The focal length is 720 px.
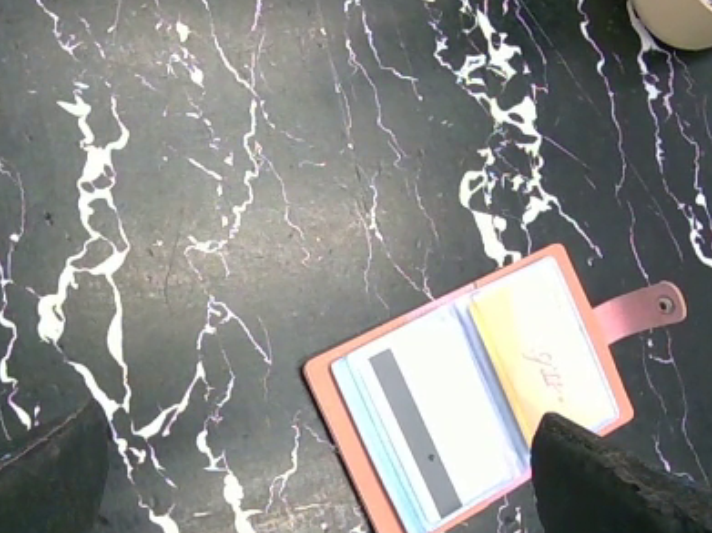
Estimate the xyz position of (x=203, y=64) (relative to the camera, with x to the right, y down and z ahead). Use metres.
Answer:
(-0.072, -0.094, 0.342)

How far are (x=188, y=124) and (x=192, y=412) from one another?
0.13 meters

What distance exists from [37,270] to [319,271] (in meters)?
0.13

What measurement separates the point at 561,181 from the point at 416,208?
0.09 meters

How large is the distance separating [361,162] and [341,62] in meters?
0.05

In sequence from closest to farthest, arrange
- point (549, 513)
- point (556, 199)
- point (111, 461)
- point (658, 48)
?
point (549, 513)
point (111, 461)
point (556, 199)
point (658, 48)

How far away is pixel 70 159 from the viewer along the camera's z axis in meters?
0.32

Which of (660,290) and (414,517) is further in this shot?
(660,290)

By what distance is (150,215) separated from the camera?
0.32 meters

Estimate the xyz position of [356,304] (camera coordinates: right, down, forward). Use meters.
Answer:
(0.000, 0.019, 0.348)

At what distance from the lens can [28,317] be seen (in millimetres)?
299

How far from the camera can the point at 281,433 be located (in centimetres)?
32.6

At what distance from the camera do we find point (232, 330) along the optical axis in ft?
1.07

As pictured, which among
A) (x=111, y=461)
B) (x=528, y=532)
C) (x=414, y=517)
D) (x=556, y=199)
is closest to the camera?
(x=111, y=461)

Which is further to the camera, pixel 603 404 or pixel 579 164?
pixel 579 164

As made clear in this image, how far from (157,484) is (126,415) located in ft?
0.11

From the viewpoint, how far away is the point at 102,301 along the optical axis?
12.21 inches

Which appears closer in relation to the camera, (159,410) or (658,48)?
(159,410)

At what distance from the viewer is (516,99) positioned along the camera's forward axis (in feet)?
1.30

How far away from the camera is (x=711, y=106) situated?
44.1 cm

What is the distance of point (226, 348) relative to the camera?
1.064 ft

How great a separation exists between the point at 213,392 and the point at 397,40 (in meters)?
0.20

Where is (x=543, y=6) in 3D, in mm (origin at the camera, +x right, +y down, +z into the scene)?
(103, -142, 412)
